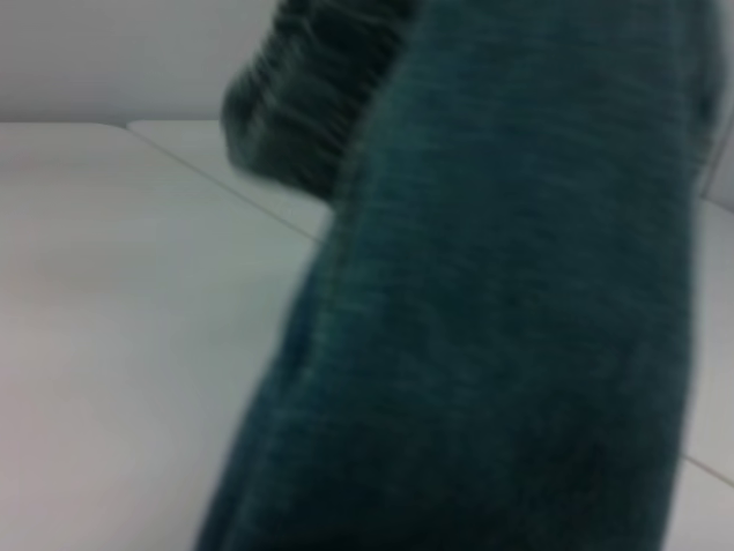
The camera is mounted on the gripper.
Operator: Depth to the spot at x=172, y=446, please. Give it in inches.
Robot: 10.9 in
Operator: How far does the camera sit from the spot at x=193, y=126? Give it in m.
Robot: 0.746 m
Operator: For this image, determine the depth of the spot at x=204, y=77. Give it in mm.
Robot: 741 mm
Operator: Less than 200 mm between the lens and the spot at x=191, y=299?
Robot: no
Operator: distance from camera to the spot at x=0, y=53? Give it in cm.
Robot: 60.9 cm
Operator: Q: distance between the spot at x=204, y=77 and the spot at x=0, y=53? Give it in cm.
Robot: 19.6 cm
